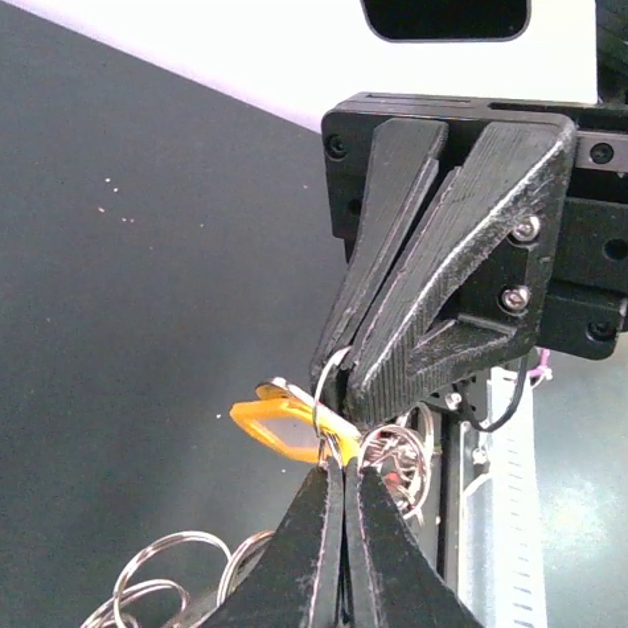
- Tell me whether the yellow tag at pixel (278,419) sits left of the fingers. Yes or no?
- yes
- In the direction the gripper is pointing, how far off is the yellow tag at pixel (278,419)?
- Estimated 1.8 cm.
